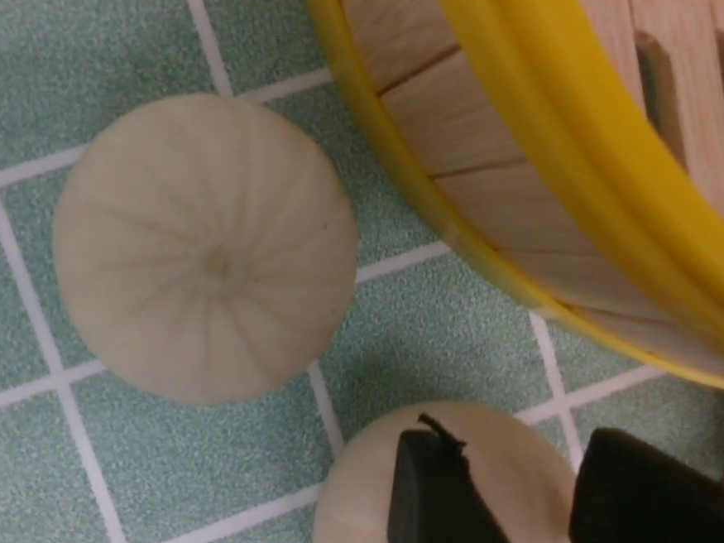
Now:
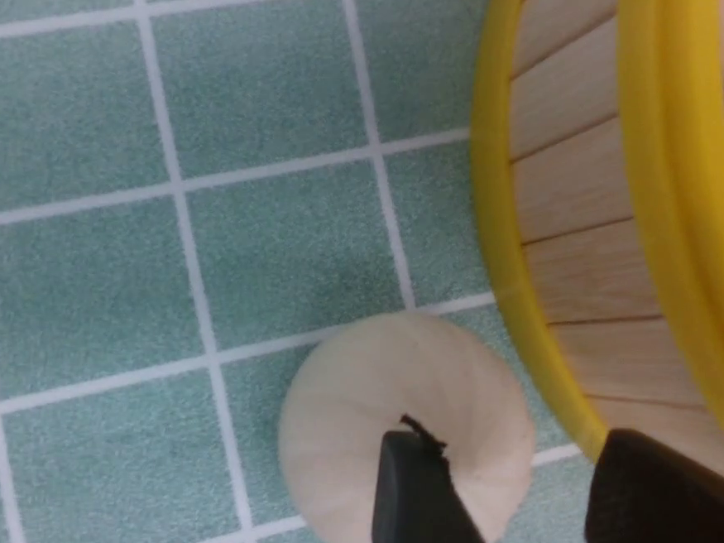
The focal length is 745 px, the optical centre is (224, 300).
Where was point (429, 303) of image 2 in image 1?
[251, 88]
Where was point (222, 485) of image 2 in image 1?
[20, 327]
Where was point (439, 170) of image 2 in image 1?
out of view
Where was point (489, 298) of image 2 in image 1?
[327, 75]
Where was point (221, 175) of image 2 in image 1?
out of view
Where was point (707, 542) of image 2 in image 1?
on the gripper
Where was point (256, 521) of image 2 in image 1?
[67, 364]
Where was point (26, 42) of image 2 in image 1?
out of view
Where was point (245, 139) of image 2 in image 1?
out of view
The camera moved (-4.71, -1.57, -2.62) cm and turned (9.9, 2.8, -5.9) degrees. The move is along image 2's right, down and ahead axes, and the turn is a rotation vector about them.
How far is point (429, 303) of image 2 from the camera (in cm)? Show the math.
In image 1: (251, 88)
Lens distortion: small
Corrected for the turn = (251, 88) rotated by (-9.9, -2.8, 5.9) degrees = (229, 224)
Parallax in x = 229 - 429 = -200 px
Pixels from centre = 229 - 224 = 5 px
Depth = (focal length * move right - pixels from centre * move ahead) / parallax = (745 * (-4.71) - 5 * (-2.62)) / (-200) = (-3508.95 - (-13.1)) / (-200) = -3495.85 / (-200) = 17.5 cm
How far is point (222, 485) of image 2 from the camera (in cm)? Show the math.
In image 1: (20, 327)
Lens distortion: small
Corrected for the turn = (20, 327) rotated by (-9.9, -2.8, 5.9) degrees = (-33, 435)
Parallax in x = -33 - 222 = -255 px
Pixels from centre = -33 - 224 = -257 px
Depth = (focal length * move right - pixels from centre * move ahead) / parallax = (745 * (-4.71) - (-257) * (-2.62)) / (-255) = (-3508.95 - 673.34) / (-255) = -4182.29 / (-255) = 16.4 cm
